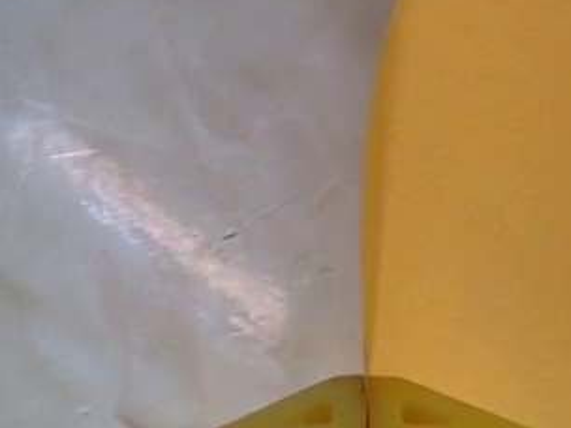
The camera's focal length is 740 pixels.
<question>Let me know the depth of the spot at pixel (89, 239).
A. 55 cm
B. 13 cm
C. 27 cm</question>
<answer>B. 13 cm</answer>
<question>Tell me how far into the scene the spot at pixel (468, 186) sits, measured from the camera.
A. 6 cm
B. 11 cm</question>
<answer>B. 11 cm</answer>
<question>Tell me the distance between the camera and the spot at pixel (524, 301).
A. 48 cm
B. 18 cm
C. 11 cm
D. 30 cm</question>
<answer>C. 11 cm</answer>
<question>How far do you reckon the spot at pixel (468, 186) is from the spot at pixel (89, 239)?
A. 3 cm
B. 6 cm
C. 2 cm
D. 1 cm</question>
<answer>B. 6 cm</answer>
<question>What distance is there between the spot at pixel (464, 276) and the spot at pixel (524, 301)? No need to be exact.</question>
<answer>1 cm</answer>
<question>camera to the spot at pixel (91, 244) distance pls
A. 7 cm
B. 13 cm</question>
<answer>B. 13 cm</answer>
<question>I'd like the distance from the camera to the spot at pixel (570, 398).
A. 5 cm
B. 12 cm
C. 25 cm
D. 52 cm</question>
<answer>B. 12 cm</answer>
